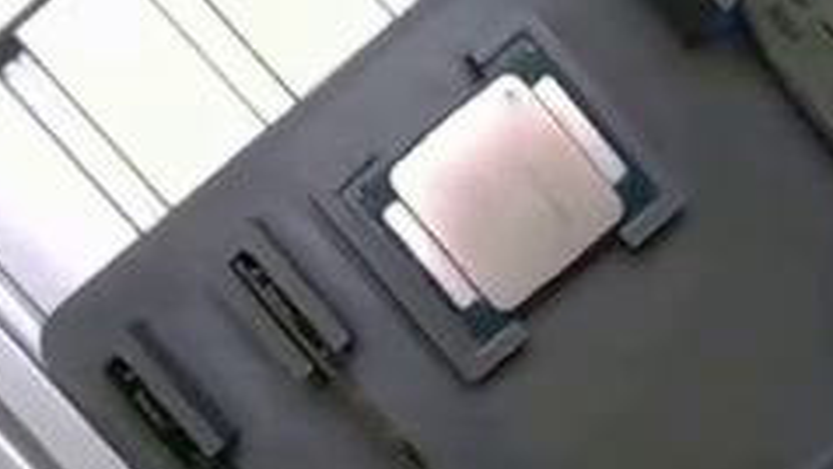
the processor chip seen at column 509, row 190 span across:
50 millimetres
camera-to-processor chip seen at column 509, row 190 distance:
307 millimetres
